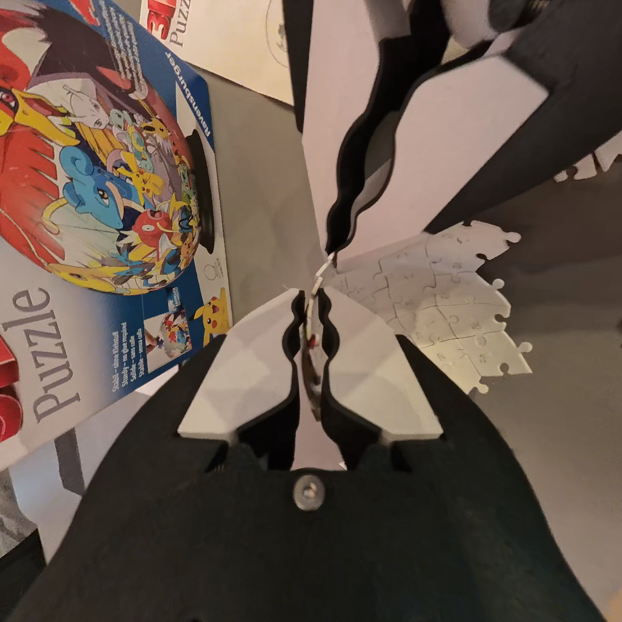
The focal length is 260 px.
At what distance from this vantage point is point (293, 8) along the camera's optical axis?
0.07 m

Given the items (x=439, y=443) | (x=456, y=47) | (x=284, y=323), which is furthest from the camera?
(x=456, y=47)

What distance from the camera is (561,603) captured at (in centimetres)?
4.0

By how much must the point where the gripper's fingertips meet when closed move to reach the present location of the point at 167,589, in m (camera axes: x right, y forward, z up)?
(-0.021, -0.104, -0.051)

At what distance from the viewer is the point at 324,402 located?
0.07 meters

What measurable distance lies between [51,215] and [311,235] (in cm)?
14.0

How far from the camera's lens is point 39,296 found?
10.3cm

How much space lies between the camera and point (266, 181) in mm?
194

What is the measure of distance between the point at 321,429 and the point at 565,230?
0.739 feet

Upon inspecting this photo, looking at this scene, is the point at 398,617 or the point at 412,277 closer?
the point at 398,617

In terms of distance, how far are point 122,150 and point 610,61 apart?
17.4 centimetres

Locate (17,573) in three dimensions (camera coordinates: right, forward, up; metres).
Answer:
(-0.778, 0.692, -0.697)

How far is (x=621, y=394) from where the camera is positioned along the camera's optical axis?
16.5cm

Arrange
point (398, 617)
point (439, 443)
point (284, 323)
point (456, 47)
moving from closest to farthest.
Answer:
1. point (398, 617)
2. point (439, 443)
3. point (284, 323)
4. point (456, 47)

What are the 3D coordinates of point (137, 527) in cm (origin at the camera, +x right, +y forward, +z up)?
(-3.0, 4.5, -3.7)

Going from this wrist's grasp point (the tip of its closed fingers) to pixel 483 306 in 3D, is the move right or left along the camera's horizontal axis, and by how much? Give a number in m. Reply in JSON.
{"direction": "right", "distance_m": 0.111}

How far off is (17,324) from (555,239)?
0.26 meters

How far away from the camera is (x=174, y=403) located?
0.07 m

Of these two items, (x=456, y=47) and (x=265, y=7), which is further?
(x=265, y=7)

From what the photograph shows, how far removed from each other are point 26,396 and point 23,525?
3.57 meters

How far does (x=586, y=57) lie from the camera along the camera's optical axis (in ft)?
0.15

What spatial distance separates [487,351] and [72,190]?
0.778 feet

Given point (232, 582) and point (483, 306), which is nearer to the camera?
point (232, 582)

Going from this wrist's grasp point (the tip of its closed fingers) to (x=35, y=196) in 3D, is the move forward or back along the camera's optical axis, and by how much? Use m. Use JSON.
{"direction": "back", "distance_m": 0.043}

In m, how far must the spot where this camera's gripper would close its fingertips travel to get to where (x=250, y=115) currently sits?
0.14

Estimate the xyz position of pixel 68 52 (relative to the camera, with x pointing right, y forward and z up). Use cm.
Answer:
(-10.0, 10.8, 10.6)

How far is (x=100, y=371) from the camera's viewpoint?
0.13 metres
